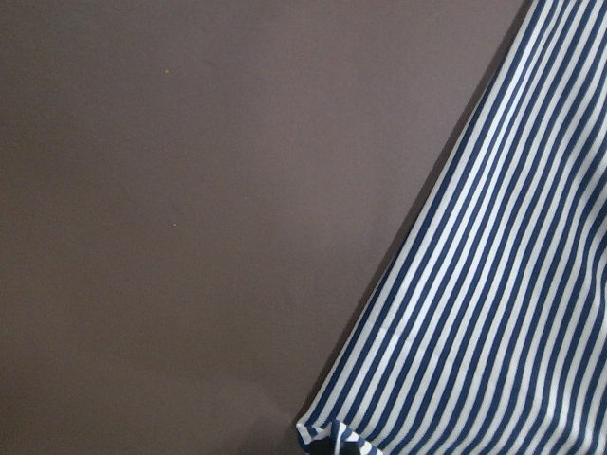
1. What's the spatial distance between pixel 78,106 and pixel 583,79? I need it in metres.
Around 0.230 metres.
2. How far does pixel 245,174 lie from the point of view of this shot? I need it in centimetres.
The depth is 19.5 centimetres.
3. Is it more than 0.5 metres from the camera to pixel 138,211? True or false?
false
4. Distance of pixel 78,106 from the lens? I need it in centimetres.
19.2 centimetres or so.
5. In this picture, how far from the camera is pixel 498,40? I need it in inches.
8.3 inches from the camera.
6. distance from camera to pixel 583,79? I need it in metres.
It's about 0.205 metres away.
